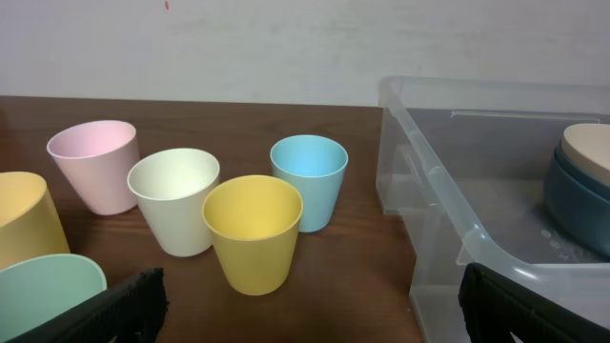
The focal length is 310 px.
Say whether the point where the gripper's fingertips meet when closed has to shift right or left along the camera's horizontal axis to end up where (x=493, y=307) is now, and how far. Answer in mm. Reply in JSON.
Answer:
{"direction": "right", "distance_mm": 49}

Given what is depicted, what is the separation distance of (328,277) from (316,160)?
12.4 centimetres

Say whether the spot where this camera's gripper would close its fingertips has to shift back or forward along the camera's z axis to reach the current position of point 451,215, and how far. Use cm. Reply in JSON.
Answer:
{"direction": "forward", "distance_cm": 7.4}

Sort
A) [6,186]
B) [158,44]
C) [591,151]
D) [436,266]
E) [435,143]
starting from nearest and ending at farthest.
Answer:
[436,266] → [6,186] → [591,151] → [435,143] → [158,44]

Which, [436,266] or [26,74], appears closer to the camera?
[436,266]

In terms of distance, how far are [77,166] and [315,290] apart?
0.25 m

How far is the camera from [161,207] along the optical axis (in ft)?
0.81

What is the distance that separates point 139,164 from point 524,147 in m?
0.44

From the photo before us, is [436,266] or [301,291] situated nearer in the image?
[436,266]

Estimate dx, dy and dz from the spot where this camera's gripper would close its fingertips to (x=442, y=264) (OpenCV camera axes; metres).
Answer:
(0.088, 0.026, 0.103)

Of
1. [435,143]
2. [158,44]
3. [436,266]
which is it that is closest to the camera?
[436,266]

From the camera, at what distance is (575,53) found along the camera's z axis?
1.855 feet

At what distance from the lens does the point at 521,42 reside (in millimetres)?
551

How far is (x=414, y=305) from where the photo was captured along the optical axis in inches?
10.39

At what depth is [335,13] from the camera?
51.5cm

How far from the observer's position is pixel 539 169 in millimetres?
408

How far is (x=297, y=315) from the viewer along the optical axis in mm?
256

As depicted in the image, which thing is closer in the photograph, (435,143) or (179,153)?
(179,153)

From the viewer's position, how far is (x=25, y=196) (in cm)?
25.8

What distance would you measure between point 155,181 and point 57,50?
438 mm

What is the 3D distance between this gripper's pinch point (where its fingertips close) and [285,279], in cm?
20.1

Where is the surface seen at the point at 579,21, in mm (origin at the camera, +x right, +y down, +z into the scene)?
(474, -263, 535)

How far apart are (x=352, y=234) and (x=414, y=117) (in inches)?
6.11

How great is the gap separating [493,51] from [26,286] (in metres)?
0.70

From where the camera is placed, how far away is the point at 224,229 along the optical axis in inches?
10.48

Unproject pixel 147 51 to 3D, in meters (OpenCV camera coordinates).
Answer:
(-0.282, -0.212, 0.541)

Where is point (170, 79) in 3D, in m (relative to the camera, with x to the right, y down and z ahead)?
(-0.253, -0.172, 0.569)
